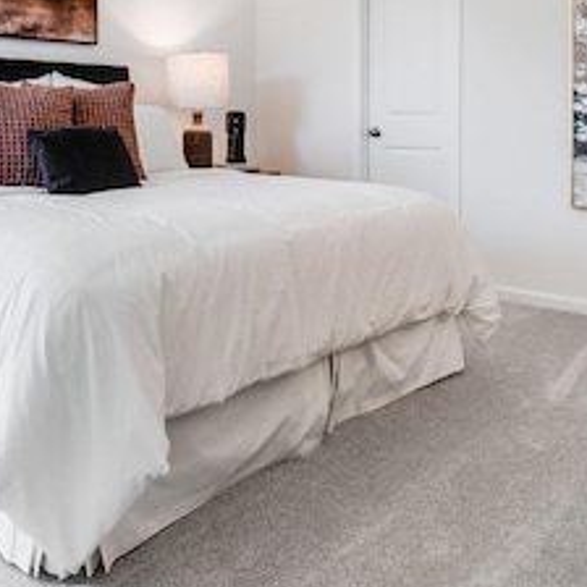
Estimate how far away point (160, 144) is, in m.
3.72
